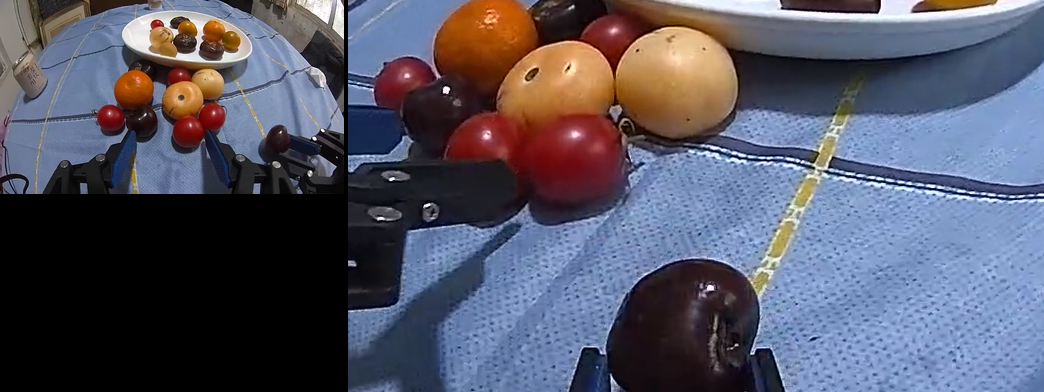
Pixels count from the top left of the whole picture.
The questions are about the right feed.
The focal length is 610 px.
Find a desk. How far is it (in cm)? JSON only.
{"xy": [1023, 251], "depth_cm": 15.4}
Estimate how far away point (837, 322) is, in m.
0.148
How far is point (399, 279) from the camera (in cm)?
11.4
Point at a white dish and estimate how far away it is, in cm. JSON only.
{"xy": [1023, 3], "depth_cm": 18.9}
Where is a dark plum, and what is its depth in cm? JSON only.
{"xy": [685, 336], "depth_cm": 11.3}
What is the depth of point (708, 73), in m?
0.196
